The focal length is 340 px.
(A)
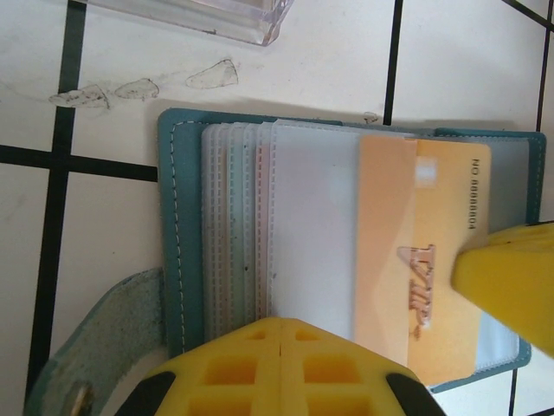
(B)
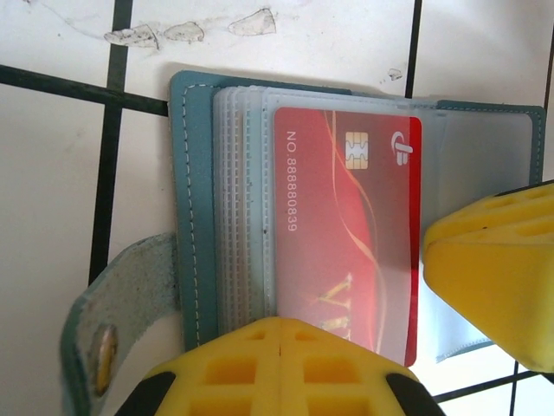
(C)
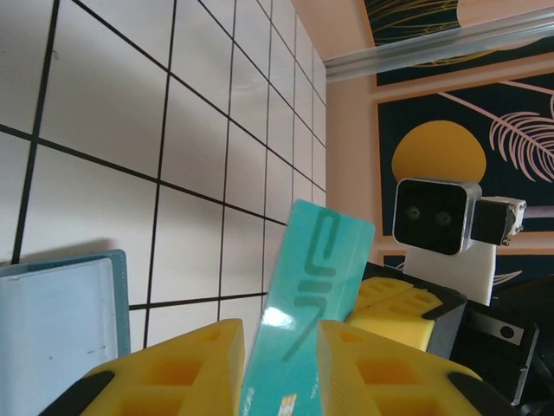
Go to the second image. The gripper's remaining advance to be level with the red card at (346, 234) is 2.1 centimetres.
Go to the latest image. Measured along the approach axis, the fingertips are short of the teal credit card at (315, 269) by 3.1 centimetres.
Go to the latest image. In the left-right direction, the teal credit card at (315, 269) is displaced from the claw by 1.3 centimetres right.
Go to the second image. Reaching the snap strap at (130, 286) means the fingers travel 3.4 centimetres left, 2.3 centimetres up and 0.8 centimetres back.
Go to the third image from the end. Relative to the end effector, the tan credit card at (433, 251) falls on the right.
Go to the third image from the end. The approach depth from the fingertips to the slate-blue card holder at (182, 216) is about 0.8 centimetres.
